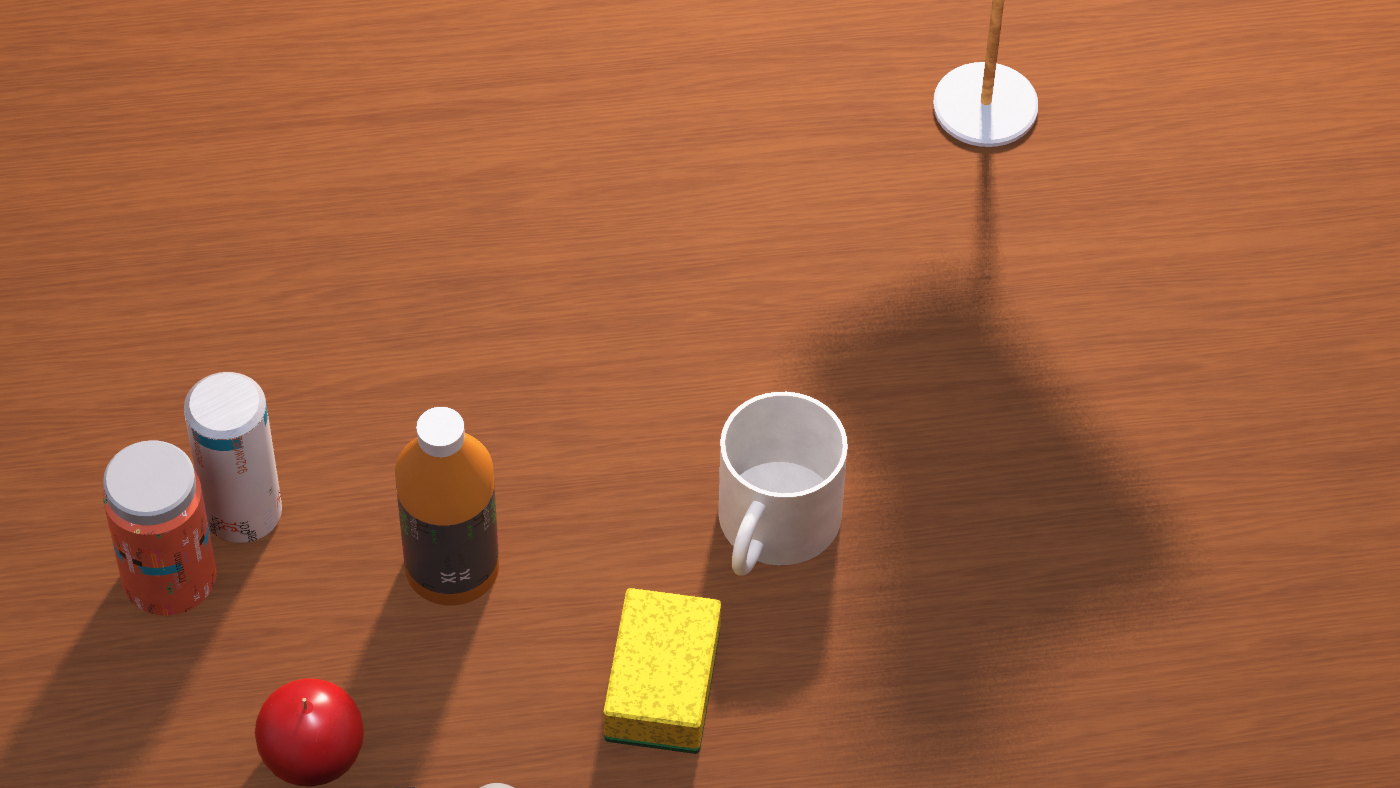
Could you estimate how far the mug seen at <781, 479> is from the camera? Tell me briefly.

2.46m or so.

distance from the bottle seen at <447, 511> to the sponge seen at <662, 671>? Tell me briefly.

Approximately 0.17m.

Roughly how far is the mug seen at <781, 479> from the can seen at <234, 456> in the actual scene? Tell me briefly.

0.38m

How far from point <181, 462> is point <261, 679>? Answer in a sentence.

That's roughly 0.16m.

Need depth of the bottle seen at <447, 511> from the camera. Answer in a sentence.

It's about 2.31m away.

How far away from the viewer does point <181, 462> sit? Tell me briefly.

About 2.32m from the camera.

